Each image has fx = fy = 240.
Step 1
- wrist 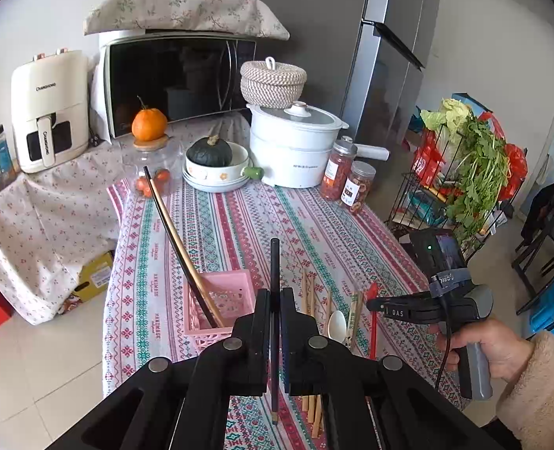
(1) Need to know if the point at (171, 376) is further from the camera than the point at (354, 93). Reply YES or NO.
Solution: NO.
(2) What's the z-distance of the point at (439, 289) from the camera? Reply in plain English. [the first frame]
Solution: Maybe 0.206 m.
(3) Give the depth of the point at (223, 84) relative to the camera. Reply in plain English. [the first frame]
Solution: 0.639 m or so.
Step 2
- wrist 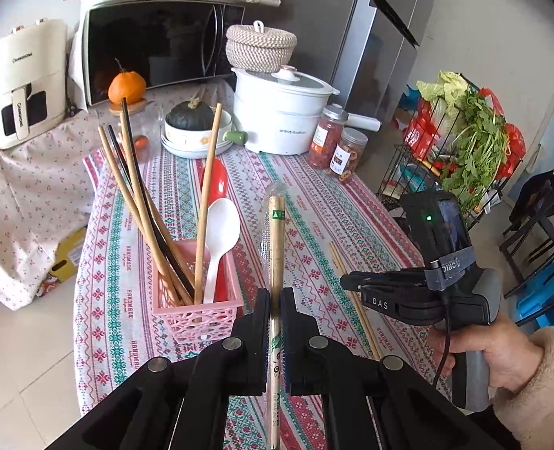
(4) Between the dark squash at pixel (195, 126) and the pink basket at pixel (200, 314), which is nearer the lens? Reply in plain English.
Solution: the pink basket
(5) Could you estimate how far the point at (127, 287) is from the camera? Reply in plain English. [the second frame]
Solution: Around 0.271 m.
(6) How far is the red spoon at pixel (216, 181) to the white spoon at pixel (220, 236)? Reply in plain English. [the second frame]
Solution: roughly 0.052 m
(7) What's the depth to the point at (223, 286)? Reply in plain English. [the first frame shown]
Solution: 0.273 m or so.
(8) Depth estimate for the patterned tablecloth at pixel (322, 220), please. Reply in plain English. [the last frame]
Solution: That's 0.442 m.
